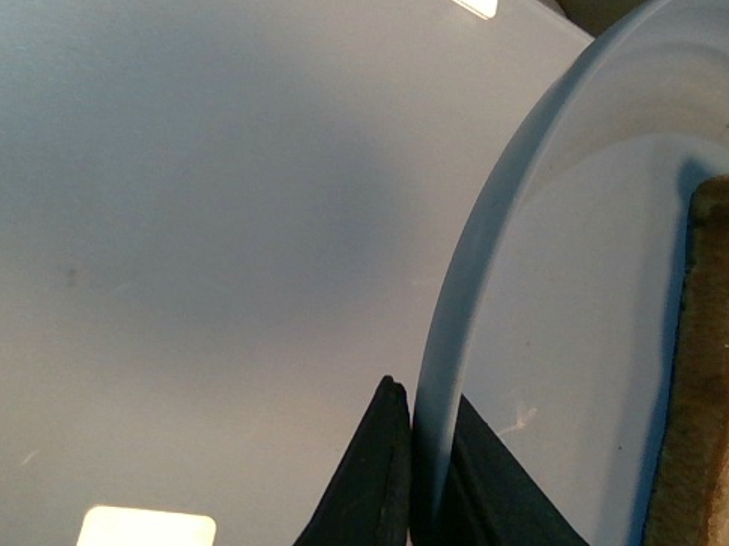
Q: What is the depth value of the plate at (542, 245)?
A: 123 millimeters
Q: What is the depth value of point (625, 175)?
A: 138 millimeters
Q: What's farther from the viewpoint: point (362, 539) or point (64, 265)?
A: Point (64, 265)
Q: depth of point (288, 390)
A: 359 millimeters
